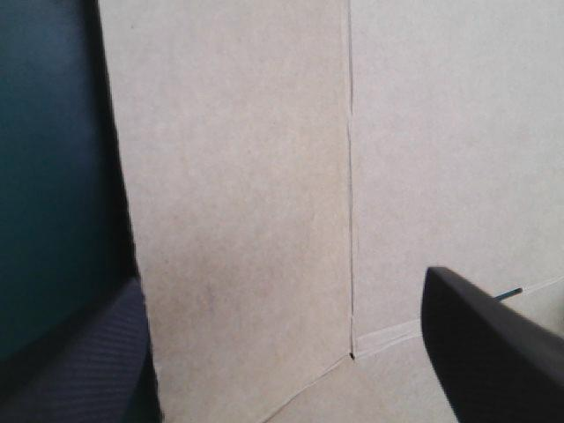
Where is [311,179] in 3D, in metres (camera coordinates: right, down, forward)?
(0.014, -0.004, 0.183)

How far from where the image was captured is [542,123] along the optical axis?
244mm

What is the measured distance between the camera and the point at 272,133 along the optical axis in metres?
0.170

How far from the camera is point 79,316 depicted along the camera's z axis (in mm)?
94

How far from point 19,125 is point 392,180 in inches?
5.91

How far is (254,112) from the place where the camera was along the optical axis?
0.534ft

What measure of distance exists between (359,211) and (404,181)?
2.9 centimetres

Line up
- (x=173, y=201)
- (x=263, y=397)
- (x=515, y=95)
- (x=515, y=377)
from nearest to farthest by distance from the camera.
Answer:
(x=515, y=377) → (x=173, y=201) → (x=263, y=397) → (x=515, y=95)

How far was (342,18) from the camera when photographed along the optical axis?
0.178 metres

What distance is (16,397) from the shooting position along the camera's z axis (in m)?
0.066

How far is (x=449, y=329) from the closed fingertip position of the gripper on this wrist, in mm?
42

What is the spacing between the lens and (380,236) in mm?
206

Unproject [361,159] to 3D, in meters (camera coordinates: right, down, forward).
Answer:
(0.037, -0.014, 0.194)

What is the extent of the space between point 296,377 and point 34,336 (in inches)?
4.10

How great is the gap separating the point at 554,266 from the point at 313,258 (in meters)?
0.176

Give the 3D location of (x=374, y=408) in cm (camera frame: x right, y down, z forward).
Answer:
(4.8, 11.0, 22.1)

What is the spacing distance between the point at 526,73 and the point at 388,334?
15.4 centimetres

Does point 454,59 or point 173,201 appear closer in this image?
point 173,201

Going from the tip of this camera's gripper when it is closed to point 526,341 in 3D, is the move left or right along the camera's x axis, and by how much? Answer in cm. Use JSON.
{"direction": "right", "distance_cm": 4.3}

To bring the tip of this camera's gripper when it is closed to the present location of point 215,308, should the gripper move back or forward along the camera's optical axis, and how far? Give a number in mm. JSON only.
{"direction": "forward", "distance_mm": 34}

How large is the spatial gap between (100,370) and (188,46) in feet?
0.326

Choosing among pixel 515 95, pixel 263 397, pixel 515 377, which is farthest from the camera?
pixel 515 95

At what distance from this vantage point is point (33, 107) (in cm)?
13.6

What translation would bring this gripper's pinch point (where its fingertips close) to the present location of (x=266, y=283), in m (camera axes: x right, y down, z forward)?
(-0.006, 0.006, 0.052)

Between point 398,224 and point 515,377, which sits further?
point 398,224

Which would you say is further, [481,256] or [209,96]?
[481,256]

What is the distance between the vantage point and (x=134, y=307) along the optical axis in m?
0.110
